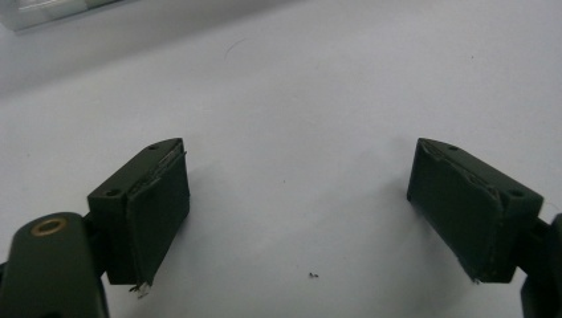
### Could you tell me how far apart the spot at x=321, y=180 and the spot at x=69, y=47 really are?
Approx. 5.3 inches

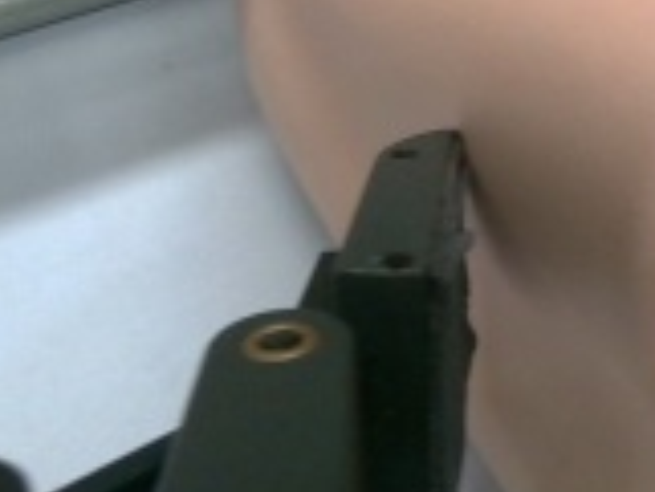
### Could you tell me how far apart the spot at x=543, y=477 and the spot at x=111, y=152 really are?
Approx. 4.2 inches

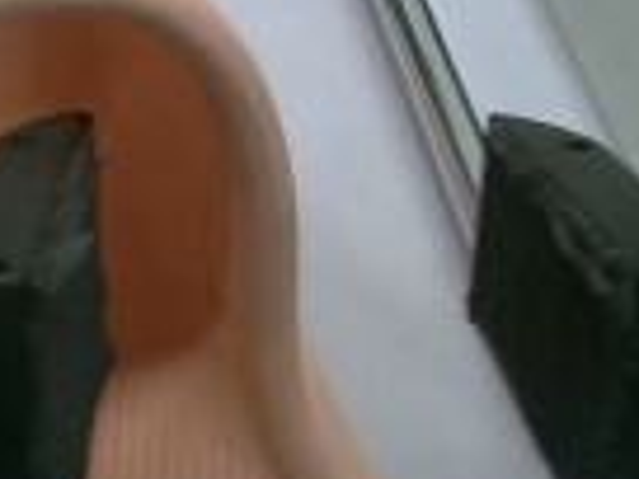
### Could you tell me how far apart the spot at x=397, y=274 and the spot at x=354, y=434 really are?
Approx. 1.2 inches

